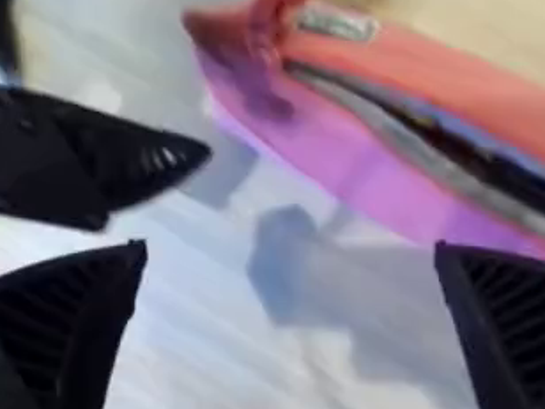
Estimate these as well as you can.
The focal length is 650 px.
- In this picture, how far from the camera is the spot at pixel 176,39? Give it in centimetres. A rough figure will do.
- 35cm
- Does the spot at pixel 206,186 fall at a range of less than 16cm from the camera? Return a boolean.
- false
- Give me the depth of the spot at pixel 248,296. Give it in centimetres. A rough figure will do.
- 36cm
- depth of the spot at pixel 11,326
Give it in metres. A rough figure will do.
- 0.14m
